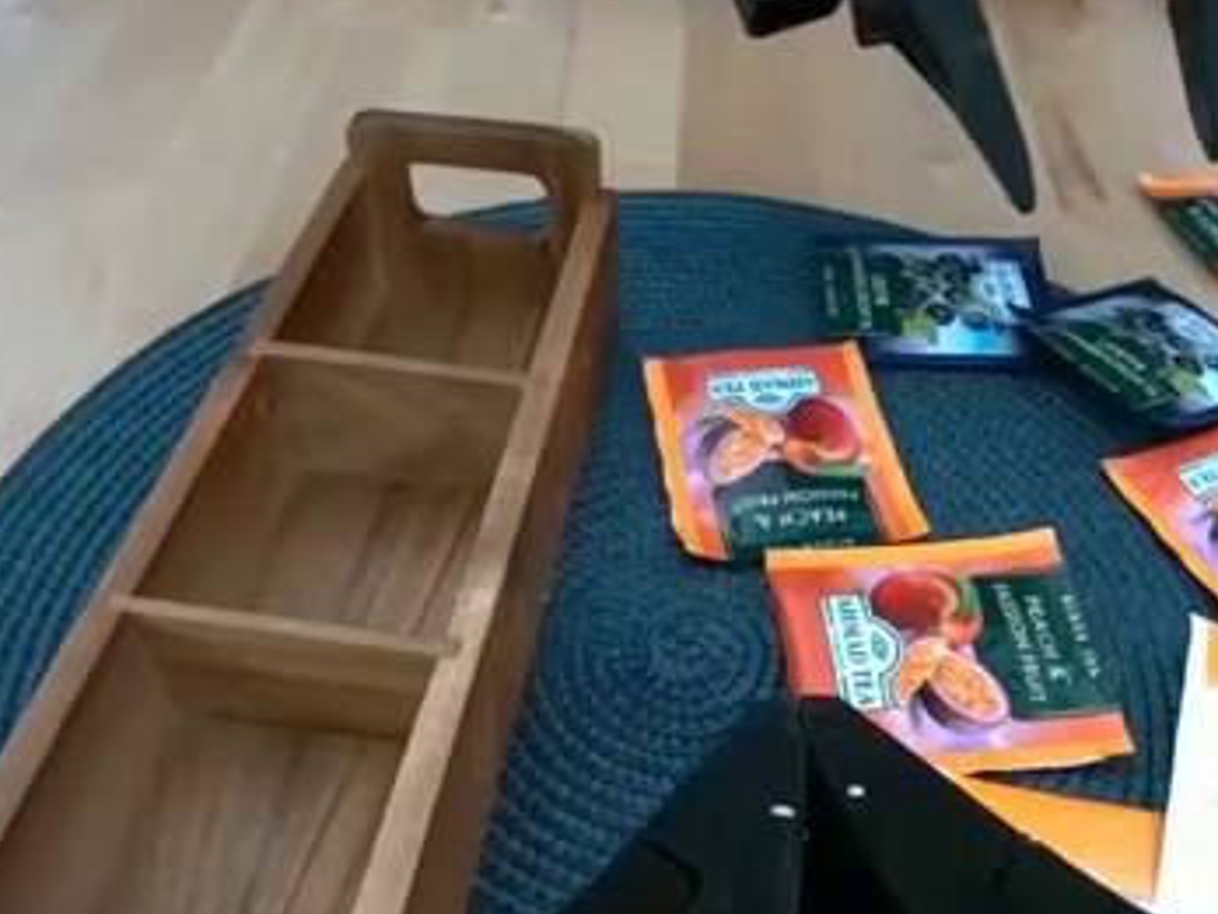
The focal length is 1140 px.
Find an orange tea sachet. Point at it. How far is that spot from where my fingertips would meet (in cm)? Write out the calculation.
Where the fingertips would meet: pixel (790, 754), depth ≈ 11.0 cm
Orange tea sachet: pixel (782, 464), depth ≈ 30.8 cm
Ahead = object depth − fingertip depth = 30.8 − 11.0 = 19.8 cm
Right of the fingertips ≈ 1.6 cm
Down from the fingertips ≈ -4.4 cm
Distance = √(ahead² + right² + down²) = √(19.8² + 1.6² + (-4.4)²) = 20.3 cm
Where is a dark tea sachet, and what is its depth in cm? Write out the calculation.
Position in the image: (936, 299)
Opposite edges: (824, 302), (1051, 302)
Apparent span = 1051 − 824 = 227 px
Physical span ≈ 7.2 cm
Depth = focal length × physical span ÷ apparent span = 1140 × 7.2 ÷ 227 = 36.2 cm
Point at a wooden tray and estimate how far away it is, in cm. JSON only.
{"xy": [236, 796], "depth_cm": 23.2}
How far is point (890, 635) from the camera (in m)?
0.274
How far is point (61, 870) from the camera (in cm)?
20.0
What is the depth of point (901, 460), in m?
0.316
